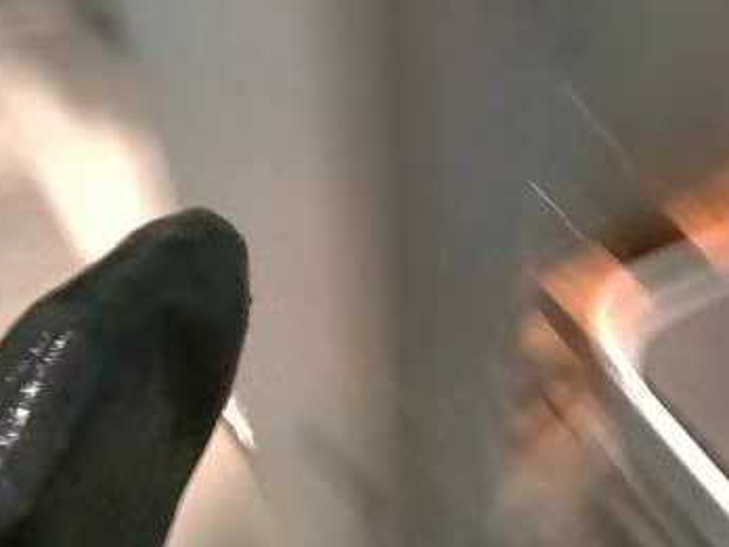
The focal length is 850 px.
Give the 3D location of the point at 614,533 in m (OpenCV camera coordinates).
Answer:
(0.264, 0.273, 0.892)

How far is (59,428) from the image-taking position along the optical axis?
0.07 meters

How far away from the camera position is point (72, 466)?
6.6 centimetres

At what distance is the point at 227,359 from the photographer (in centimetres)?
10.1

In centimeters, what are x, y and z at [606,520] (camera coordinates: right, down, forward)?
(25.7, 26.2, 90.0)

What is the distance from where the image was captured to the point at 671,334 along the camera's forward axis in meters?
0.57

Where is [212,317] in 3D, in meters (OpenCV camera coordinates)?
(-0.016, 0.005, 0.095)

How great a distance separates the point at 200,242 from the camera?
0.09m

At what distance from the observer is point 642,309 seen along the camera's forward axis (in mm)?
582

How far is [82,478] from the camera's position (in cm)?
6.8

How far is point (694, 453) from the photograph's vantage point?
19.85 inches

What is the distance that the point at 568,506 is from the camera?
2.975ft
